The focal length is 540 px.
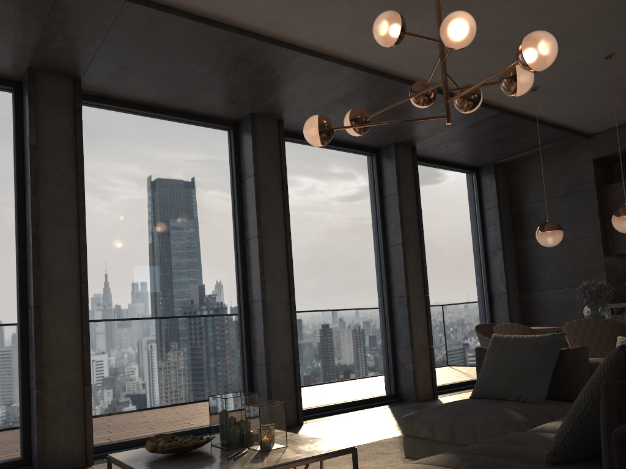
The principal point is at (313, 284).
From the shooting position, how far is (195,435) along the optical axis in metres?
4.79

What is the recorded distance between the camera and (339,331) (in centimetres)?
592

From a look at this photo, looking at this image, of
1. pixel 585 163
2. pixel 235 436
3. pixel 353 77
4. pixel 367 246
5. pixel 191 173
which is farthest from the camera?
pixel 585 163

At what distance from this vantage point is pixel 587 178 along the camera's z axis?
6.72m

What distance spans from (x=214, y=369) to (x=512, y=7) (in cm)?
379

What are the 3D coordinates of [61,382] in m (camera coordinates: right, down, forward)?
(-1.86, 0.73, 3.99)

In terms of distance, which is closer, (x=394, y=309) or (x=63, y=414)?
(x=63, y=414)

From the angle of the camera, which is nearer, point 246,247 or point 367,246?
point 246,247

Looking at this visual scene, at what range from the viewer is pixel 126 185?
185 inches

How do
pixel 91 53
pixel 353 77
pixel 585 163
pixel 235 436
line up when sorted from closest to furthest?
1. pixel 235 436
2. pixel 91 53
3. pixel 353 77
4. pixel 585 163

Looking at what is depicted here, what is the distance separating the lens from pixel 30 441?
403 centimetres

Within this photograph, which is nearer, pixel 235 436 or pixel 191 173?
pixel 235 436

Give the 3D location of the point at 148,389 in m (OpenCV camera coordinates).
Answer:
(-1.41, 0.91, 4.63)

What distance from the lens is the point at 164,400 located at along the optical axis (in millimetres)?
4696

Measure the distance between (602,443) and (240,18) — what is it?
339 centimetres

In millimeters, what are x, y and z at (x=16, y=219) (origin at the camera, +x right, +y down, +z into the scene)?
(-2274, -495, 4145)

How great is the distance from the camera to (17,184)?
13.7ft

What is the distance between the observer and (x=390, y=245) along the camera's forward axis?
6356 mm

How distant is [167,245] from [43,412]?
173cm

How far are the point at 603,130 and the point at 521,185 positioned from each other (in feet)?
3.97

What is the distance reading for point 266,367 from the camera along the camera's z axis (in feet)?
16.4

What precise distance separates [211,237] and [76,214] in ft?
4.21

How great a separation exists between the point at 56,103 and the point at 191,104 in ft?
3.83
